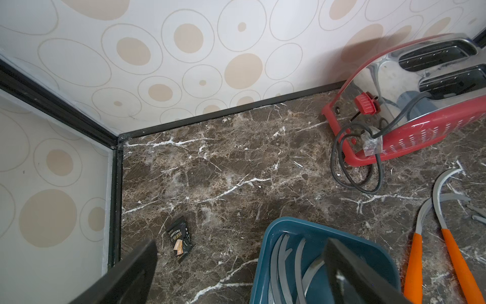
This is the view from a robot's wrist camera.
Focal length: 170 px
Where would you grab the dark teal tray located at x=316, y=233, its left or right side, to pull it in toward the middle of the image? left
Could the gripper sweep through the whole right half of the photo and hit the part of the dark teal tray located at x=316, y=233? yes
